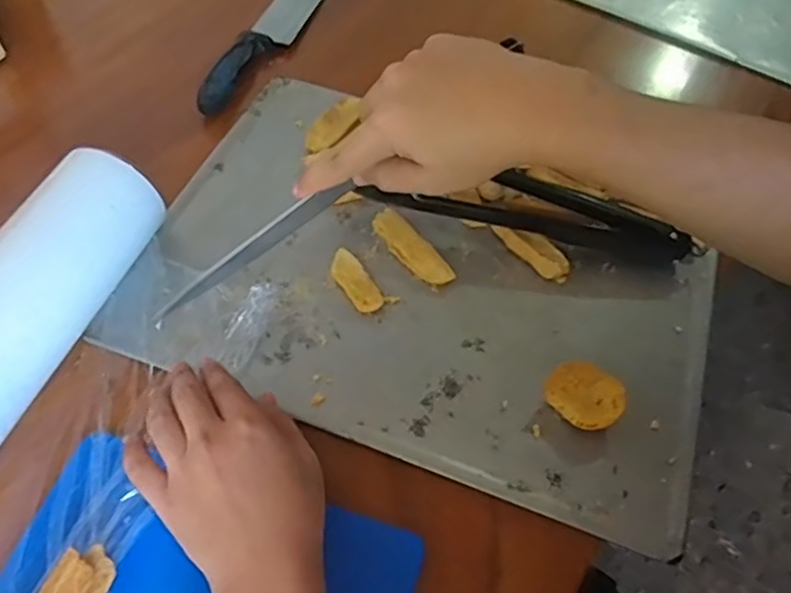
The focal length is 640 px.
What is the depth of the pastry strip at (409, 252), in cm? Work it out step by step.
Opposite edges: (376, 214), (447, 284)
Real span ≈ 8.3 cm
Apparent span = √((447 - 376)² + (284 - 214)²) = 100 px
Distance from the camera = focal length · real span / apparent span = 640 · 8.3 / 100 = 53.1 cm
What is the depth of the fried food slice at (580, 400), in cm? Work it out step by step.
Opposite edges: (553, 371), (618, 419)
Real span ≈ 5.8 cm
Apparent span = √((618 - 553)² + (419 - 371)²) = 81 px
Distance from the camera = focal length · real span / apparent span = 640 · 5.8 / 81 = 45.8 cm
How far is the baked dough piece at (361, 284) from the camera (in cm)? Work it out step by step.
Opposite edges: (334, 254), (377, 310)
Real span ≈ 5.7 cm
Apparent span = √((377 - 334)² + (310 - 254)²) = 71 px
Distance from the camera = focal length · real span / apparent span = 640 · 5.7 / 71 = 51.4 cm
